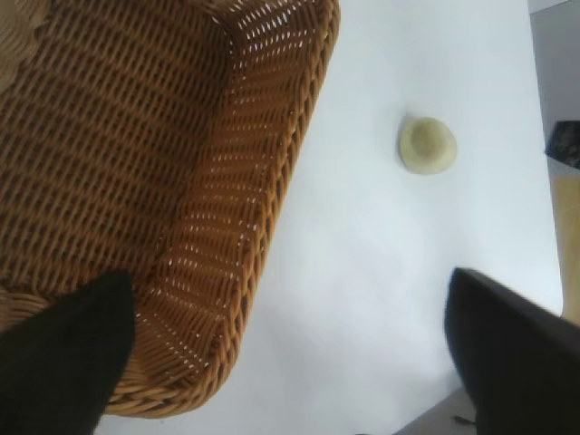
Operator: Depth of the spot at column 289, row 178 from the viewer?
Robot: Estimated at 27.7 cm.
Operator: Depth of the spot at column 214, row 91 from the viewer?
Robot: Estimated at 33.8 cm.
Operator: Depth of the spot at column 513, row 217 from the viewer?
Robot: Estimated at 59.4 cm.
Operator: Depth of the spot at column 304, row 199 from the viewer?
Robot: Estimated at 40.3 cm.
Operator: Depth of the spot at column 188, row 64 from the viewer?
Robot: Estimated at 32.6 cm.
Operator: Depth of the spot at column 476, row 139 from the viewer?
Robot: Estimated at 55.0 cm.
